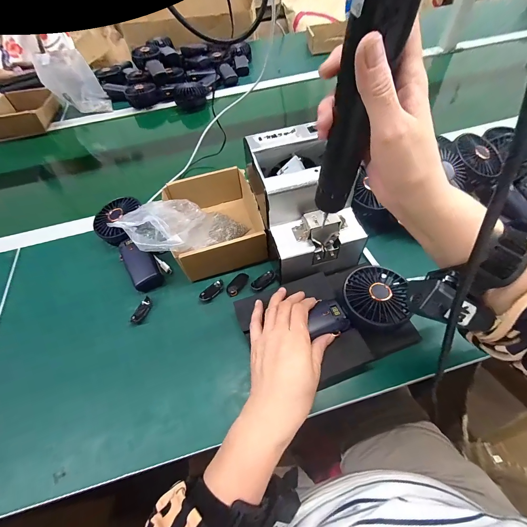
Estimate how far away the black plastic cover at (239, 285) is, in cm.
42.5
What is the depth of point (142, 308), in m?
0.407
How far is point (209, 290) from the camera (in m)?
0.418
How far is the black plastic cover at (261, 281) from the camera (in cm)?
42.4
